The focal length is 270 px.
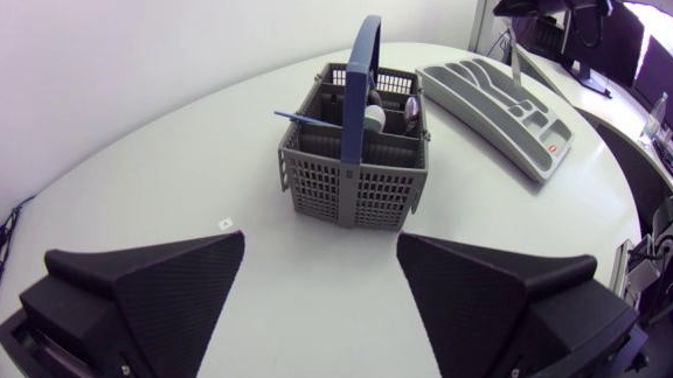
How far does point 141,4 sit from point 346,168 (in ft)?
1.739

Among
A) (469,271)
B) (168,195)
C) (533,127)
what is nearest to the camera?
(469,271)

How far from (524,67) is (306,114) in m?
1.282

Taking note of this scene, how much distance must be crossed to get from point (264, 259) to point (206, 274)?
24.7 cm

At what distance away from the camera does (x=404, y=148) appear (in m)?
0.290

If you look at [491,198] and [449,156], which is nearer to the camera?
[491,198]

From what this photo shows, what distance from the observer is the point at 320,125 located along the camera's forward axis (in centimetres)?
29.5

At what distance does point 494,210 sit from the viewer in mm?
353

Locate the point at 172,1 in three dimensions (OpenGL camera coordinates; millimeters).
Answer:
(-334, 383, -364)

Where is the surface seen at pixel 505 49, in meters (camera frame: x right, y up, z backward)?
(0.964, 0.756, -1.111)

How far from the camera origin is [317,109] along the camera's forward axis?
0.353 m

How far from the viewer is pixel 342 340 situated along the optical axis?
0.812 feet

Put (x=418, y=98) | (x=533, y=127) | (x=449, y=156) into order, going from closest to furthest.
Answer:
(x=418, y=98), (x=449, y=156), (x=533, y=127)

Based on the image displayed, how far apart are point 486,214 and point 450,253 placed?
33.5 cm

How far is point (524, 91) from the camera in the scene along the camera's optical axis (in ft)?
1.745

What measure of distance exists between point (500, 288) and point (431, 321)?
0.128 ft

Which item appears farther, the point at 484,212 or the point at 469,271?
the point at 484,212

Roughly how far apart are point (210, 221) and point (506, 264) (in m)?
0.357

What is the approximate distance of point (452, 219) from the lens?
0.344 metres

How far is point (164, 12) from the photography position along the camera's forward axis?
0.368 m

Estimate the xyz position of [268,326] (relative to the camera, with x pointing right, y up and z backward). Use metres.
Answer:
(-0.072, -0.151, -0.254)

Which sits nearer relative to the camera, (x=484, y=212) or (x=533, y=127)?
(x=484, y=212)

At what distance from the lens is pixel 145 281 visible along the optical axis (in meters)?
0.045
